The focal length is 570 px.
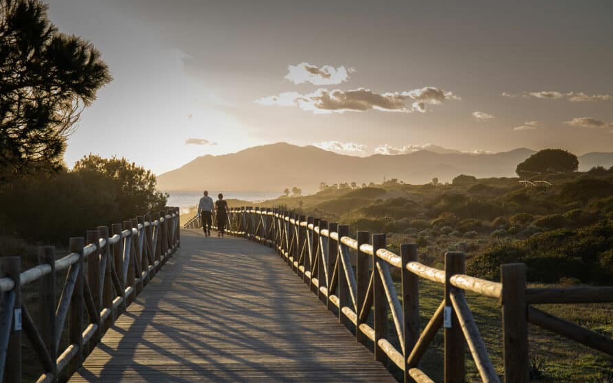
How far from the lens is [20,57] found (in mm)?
12615

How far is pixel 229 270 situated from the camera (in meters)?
13.4

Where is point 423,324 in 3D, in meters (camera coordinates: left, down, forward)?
(-2.19, 2.49, 10.79)

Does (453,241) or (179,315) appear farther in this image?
(453,241)

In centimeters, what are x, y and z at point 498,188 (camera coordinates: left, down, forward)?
(-2291, -37, 6860)

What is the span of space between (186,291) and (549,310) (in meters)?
7.47

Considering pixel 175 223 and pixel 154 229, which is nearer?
pixel 154 229

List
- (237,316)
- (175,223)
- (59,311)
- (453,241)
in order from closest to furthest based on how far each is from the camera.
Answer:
(59,311) → (237,316) → (175,223) → (453,241)

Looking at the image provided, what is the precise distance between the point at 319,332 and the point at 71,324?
2.99 metres

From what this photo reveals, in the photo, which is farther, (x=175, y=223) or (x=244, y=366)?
(x=175, y=223)

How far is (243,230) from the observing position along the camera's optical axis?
2595cm

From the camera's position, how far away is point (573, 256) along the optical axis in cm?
1851

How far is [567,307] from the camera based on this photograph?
12475 millimetres

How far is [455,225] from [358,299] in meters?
31.7

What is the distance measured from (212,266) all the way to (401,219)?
32.0m

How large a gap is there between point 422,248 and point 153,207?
1205 centimetres

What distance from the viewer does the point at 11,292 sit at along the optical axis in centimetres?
411

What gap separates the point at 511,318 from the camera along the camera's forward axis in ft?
10.8

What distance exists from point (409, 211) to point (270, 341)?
4322 cm

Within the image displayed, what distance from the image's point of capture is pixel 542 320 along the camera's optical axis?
10.6 feet

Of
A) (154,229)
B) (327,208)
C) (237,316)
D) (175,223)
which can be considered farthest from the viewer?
(327,208)

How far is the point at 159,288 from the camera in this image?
35.2ft

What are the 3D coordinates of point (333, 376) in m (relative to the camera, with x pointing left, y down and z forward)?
(-0.26, 1.78, 5.55)
